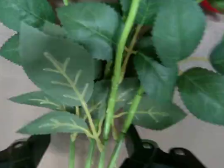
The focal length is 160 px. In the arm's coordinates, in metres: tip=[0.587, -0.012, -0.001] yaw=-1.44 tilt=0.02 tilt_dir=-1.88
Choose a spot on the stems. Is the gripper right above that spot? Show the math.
Stems: pixel (110, 113)
Going straight down, the gripper lands at: (88, 126)
Offset right in the image ~ 0.018 m
Offset up in the image ~ 0.027 m
Image right, in the arm's axes = (cos(yaw), sin(yaw)) = (cos(-1.44), sin(-1.44)) = (0.130, -0.991)
Image up, in the arm's axes = (-sin(yaw), cos(yaw)) = (0.991, 0.130)
Move = offset right * image right + offset up * image up = 0.018 * (0.130, -0.991) + 0.027 * (0.991, 0.130) = (0.029, -0.014) m
Target = tip + move = (0.587, -0.012) + (0.029, -0.014) = (0.616, -0.026) m
Distance to move = sqrt(0.029**2 + (-0.014)**2) = 0.032 m
Lined up (within 0.02 m)? 0.032 >= 0.02, so no
